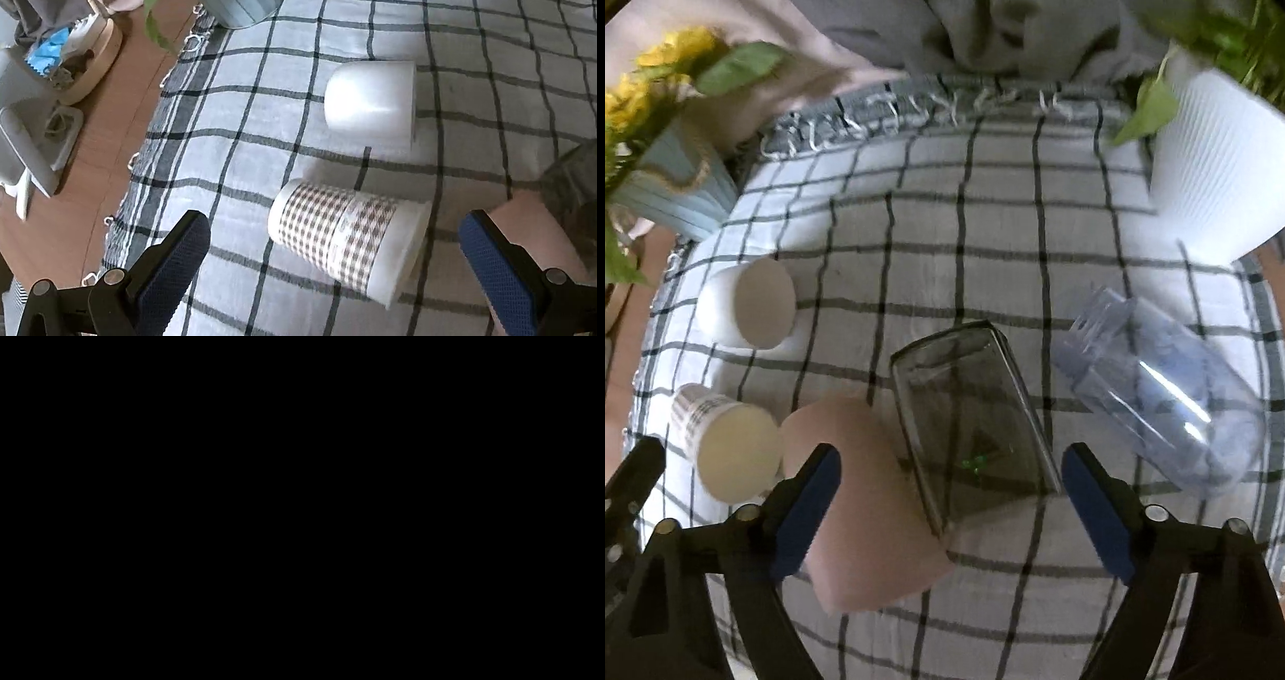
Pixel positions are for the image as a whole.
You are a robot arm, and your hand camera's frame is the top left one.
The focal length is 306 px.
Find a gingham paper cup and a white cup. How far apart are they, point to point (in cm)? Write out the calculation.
Gingham paper cup: at (348, 238), depth ≈ 16.2 cm
White cup: at (371, 97), depth ≈ 20.5 cm
Difference in the image plane ≈ 8.4 cm
Depth difference = 20.5 − 16.2 = 4.3 cm
Distance = √(difference in the image plane² + depth difference²) = √(8.4² + 4.3²) = 9.4 cm
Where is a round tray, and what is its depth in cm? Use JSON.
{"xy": [90, 57], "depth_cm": 37.4}
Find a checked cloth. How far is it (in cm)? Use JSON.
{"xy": [488, 67], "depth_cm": 27.0}
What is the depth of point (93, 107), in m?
0.36
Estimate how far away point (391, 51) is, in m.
0.30
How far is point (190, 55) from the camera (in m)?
0.35
